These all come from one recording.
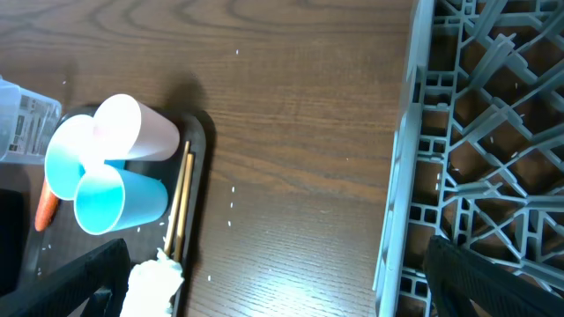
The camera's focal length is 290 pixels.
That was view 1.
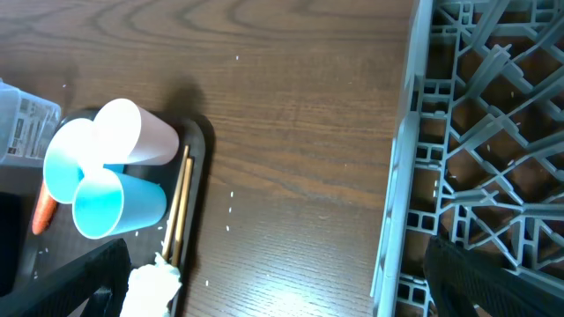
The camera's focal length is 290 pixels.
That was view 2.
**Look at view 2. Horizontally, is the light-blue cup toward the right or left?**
left

